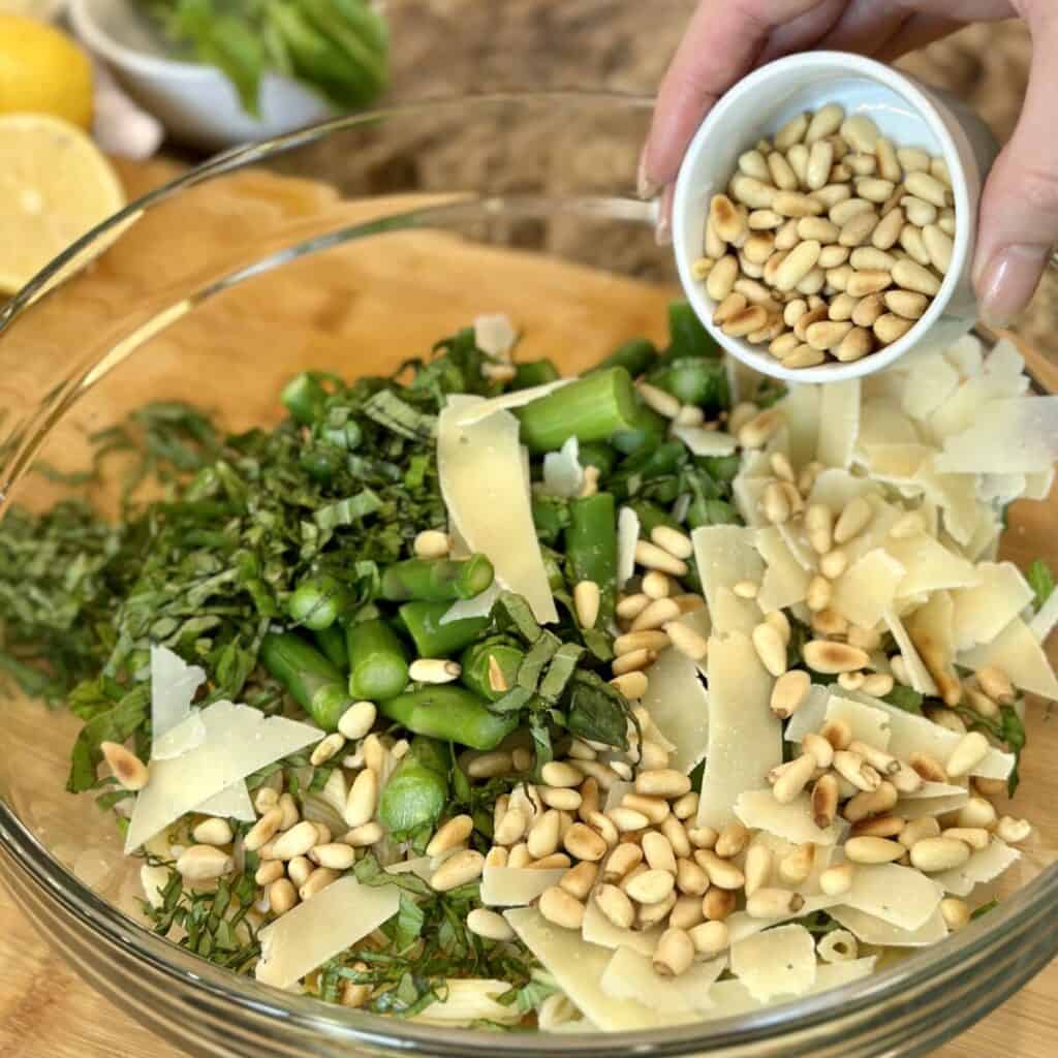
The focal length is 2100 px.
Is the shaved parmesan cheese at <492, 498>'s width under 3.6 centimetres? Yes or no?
Yes.
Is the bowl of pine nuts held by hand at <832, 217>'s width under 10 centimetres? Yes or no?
Yes.
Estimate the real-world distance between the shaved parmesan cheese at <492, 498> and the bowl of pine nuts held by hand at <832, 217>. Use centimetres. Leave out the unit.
9.2
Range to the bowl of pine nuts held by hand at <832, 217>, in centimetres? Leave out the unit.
43.6
